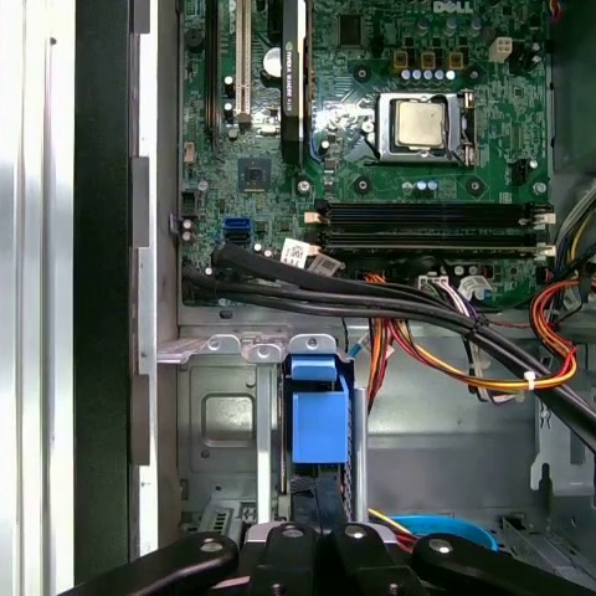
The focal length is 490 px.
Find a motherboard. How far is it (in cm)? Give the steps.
Position in the image: (364, 137)
Edges: (181, 152), (546, 152)
Span in the image = 546 - 181 = 365 px
Actual span ≈ 24.3 cm
Depth = focal length * actual span / span in the image = 490 * 24.3 / 365 = 32.6 cm
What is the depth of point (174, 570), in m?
0.093
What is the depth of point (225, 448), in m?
0.333
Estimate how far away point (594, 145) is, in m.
0.293
